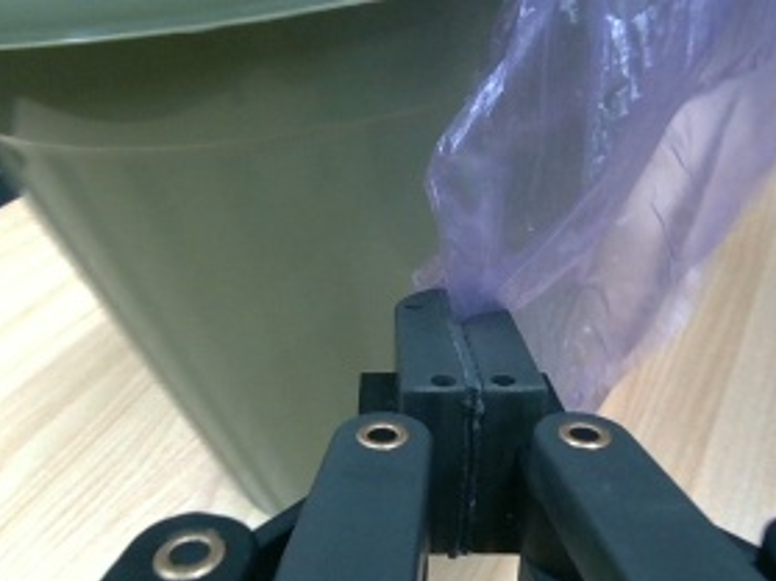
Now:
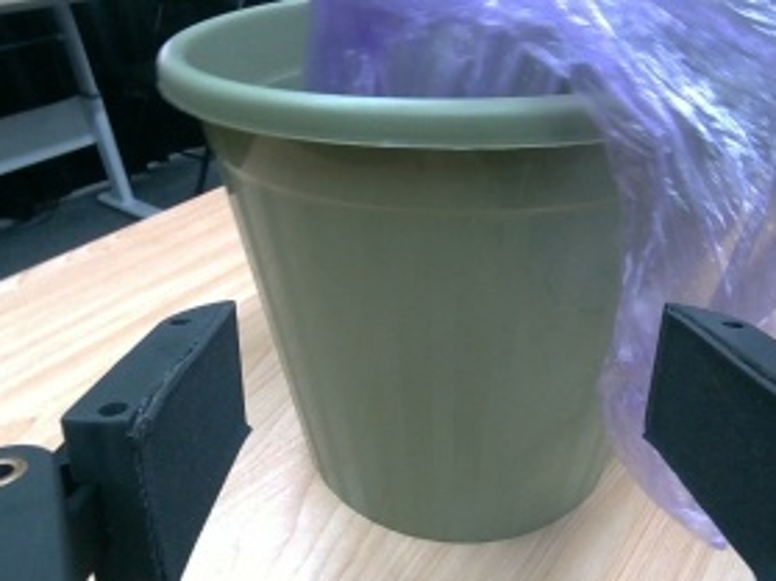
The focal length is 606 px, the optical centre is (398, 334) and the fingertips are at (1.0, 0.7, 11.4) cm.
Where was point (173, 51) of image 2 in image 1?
out of view
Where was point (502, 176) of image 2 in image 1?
[312, 73]
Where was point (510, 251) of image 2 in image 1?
[351, 188]
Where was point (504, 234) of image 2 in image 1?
[333, 164]
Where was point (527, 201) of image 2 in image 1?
[355, 108]
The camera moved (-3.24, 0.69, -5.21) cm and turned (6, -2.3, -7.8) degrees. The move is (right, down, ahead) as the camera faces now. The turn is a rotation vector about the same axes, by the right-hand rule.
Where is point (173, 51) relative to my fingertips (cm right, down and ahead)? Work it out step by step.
Match in image 1: out of view, so can't triangulate
Depth by eye ≈ 20.7 cm
Right of the camera = (x − centre x) × depth / focal length = (173 − 398) × 20.7 / 606 = -7.7 cm
Down from the camera = (y − centre y) × depth / focal length = (51 − 334) × 20.7 / 606 = -9.7 cm
From the fingertips = (right, down, depth) − fingertips = (-7.7, -9.7, 20.7) − (1.0, 0.7, 11.4) = (-8.7, -10.4, 9.3) cm
Would the fingertips close on that exact spot? no
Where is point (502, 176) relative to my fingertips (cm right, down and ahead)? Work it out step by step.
Match in image 1: (312, 73)
Lens distortion: small
With the camera's turn undone = (312, 73) rotated by (-6, 2.3, 7.8) degrees = (370, 139)
Parallax in x = 370 − 502 = -132 px
Pixels from centre = 370 − 398 = -28 px
Depth = (focal length × move right − pixels from centre × move ahead) / parallax = (606 × (-3.24) − (-28) × (-5.21)) / (-132) = (-1963.44 − 145.88) / (-132) = -2109.32 / (-132) = 16.0 cm
Right of the camera = (x − centre x) × depth / focal length = (502 − 398) × 16.0 / 606 = 2.7 cm
Down from the camera = (y − centre y) × depth / focal length = (176 − 334) × 16.0 / 606 = -4.2 cm
From the fingertips = (right, down, depth) − fingertips = (2.7, -4.2, 16.0) − (1.0, 0.7, 11.4) = (1.7, -4.9, 4.6) cm
Would the fingertips close on that exact spot? no
